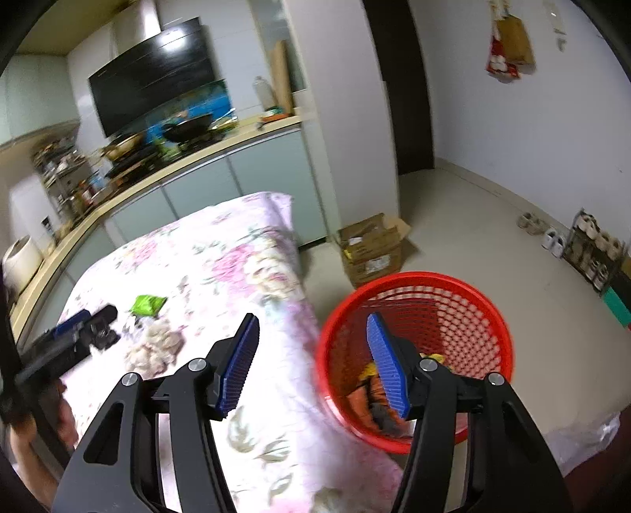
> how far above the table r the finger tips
9.0 cm
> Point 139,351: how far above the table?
2.5 cm
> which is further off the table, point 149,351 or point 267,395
point 149,351
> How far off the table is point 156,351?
2.0 cm
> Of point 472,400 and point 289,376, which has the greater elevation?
point 472,400
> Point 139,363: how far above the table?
1.9 cm
